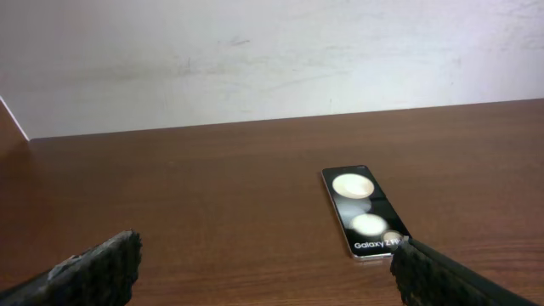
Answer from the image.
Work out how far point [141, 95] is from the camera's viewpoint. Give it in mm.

595mm

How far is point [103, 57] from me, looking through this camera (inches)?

21.8in

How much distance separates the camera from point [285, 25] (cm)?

53.1cm

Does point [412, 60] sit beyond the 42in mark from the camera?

no

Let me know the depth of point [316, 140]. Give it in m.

0.523m

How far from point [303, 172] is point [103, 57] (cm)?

46.4cm

